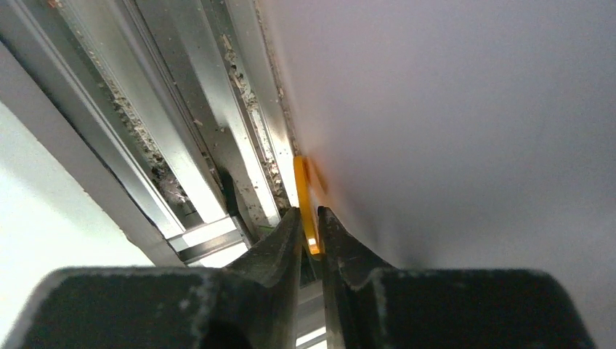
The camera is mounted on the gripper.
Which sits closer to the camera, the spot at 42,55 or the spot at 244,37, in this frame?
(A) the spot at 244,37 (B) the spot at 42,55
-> B
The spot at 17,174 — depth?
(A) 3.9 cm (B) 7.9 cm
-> B
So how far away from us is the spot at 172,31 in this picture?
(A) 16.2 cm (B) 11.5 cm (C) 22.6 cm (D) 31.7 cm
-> B
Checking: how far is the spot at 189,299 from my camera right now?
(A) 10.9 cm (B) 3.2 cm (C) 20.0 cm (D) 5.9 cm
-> B
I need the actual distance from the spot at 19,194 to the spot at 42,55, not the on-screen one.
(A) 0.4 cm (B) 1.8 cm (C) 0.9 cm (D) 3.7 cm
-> D
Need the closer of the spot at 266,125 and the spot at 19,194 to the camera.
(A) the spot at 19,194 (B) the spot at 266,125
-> A
